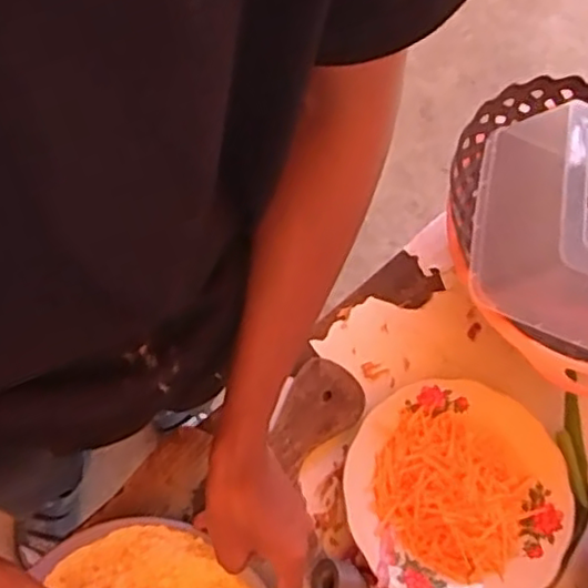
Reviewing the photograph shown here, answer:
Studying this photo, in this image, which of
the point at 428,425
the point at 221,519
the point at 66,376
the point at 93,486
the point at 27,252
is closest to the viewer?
the point at 27,252

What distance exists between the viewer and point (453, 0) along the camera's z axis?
0.296 metres

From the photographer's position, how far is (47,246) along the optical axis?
26.8 cm

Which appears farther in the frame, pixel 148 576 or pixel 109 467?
pixel 109 467

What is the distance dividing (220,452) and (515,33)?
1.441 m

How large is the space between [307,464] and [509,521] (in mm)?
171

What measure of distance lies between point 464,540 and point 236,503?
0.215 metres

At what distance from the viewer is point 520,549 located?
1.969 ft

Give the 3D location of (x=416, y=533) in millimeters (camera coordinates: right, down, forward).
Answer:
(96, 193, 595)

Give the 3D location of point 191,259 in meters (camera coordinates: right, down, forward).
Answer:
(-0.046, -0.016, 0.309)

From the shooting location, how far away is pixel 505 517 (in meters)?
0.612

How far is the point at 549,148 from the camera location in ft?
2.037

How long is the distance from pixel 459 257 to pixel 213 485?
26.5cm

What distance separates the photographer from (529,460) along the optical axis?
61.6 cm

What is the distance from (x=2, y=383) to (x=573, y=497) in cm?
46.0

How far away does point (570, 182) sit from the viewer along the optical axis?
522 mm

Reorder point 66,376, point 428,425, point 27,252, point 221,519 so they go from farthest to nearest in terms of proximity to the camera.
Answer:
point 428,425
point 221,519
point 66,376
point 27,252

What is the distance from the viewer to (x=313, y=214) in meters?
0.383

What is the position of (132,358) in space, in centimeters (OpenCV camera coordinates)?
(-9.5, 3.8, 40.7)

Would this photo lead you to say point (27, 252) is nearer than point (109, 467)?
Yes

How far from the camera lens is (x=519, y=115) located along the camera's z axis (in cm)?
61.9

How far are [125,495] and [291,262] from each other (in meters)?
0.287
